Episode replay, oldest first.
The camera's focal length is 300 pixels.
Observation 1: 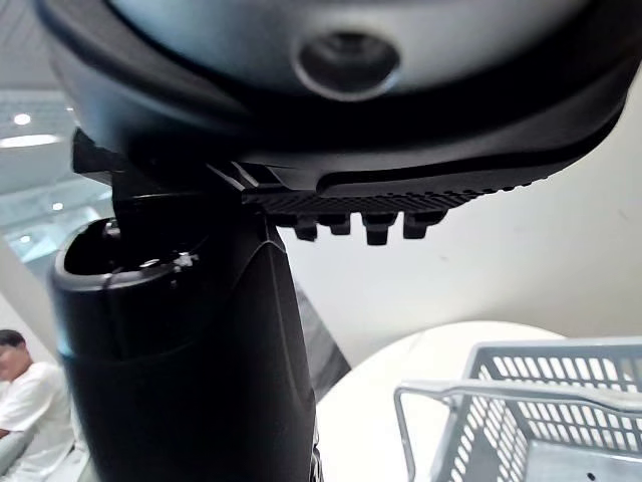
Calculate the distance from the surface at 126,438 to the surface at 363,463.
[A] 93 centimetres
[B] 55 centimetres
B
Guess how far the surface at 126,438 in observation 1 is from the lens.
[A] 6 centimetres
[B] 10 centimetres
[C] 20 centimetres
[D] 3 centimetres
A
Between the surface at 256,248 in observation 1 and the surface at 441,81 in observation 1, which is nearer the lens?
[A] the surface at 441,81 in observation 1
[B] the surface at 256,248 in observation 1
A
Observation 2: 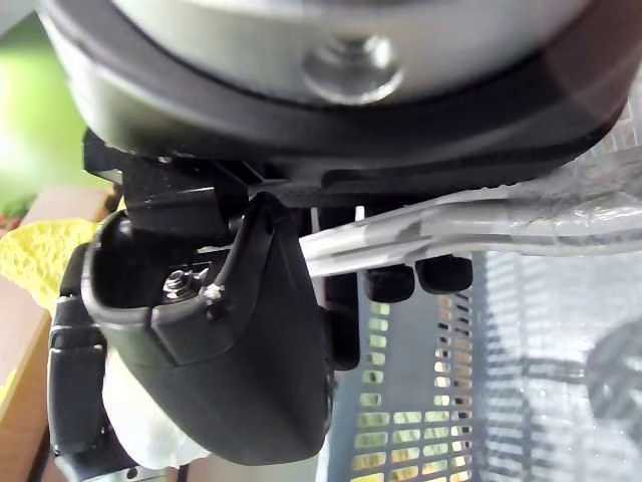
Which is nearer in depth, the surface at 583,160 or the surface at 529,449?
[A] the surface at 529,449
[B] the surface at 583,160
B
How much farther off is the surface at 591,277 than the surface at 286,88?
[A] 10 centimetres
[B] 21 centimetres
B
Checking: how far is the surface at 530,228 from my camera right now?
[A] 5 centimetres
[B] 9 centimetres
B
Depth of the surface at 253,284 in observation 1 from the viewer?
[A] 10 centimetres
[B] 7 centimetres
B
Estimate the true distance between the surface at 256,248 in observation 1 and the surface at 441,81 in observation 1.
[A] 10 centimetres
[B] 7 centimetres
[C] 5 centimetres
C
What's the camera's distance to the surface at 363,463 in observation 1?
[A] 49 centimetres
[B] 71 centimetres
A
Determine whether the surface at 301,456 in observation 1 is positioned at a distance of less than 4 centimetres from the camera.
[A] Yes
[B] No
B
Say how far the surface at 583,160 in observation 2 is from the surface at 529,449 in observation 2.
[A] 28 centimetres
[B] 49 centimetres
A
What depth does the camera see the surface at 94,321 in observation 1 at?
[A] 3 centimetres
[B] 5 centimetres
B
